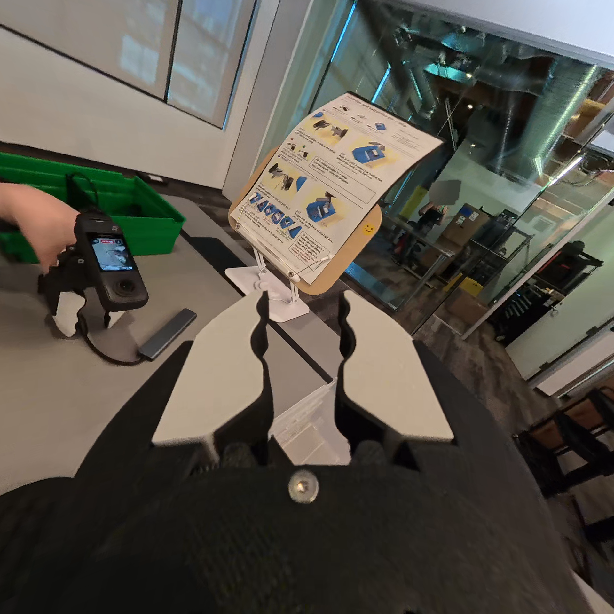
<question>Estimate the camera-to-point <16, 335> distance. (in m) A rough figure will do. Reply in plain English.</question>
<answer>I'd say 0.34 m.</answer>
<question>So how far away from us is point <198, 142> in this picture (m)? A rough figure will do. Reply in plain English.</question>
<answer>It's roughly 3.03 m from the lens.</answer>
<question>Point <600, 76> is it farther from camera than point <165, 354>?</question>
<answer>yep</answer>
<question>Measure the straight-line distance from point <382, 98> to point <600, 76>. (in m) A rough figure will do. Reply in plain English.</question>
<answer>Roughly 3.32 m.</answer>
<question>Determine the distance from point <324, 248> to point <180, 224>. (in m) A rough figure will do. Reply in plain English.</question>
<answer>Around 0.34 m.</answer>
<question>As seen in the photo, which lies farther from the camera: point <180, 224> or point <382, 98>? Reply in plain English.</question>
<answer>It would be point <382, 98>.</answer>
